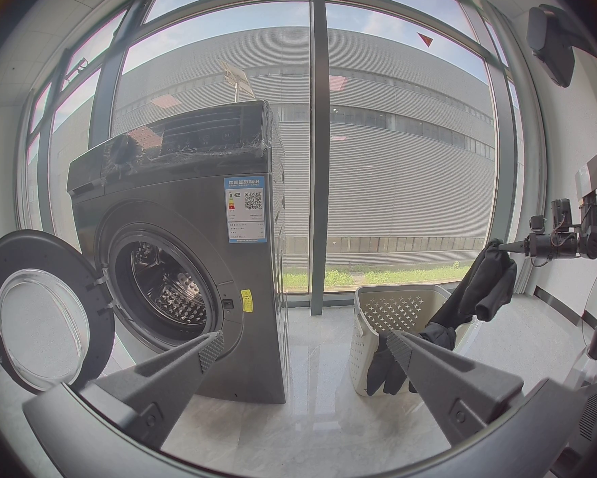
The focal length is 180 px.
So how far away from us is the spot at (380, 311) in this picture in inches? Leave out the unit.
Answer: 23.5
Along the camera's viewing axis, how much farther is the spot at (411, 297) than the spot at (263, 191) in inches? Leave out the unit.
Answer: 12.1
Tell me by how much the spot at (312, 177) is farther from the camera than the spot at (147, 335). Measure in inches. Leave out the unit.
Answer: 16.4
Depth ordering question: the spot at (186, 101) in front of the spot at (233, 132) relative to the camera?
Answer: No.
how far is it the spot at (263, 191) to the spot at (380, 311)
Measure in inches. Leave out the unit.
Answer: 23.5
